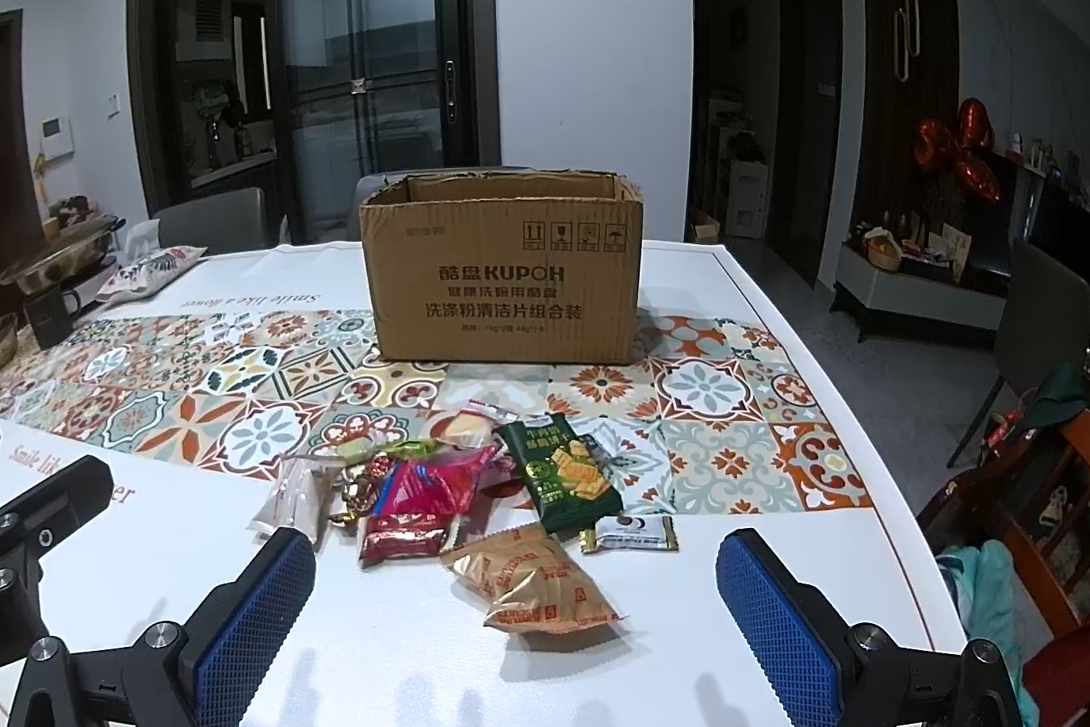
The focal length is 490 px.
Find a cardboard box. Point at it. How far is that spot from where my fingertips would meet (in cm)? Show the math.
Where the fingertips would meet: at (520, 520), depth ≈ 12.9 cm
Cardboard box: at (484, 266), depth ≈ 39.1 cm
Ahead = object depth − fingertip depth = 39.1 − 12.9 = 26.2 cm
Right of the fingertips ≈ -2.7 cm
Down from the fingertips ≈ -13.3 cm
Distance = √(ahead² + right² + down²) = √(26.2² + (-2.7)² + (-13.3)²) = 29.5 cm
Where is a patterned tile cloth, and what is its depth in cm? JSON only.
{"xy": [713, 424], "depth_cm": 36.4}
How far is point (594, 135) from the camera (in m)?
1.352
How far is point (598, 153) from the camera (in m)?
1.382
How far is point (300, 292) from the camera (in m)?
0.635
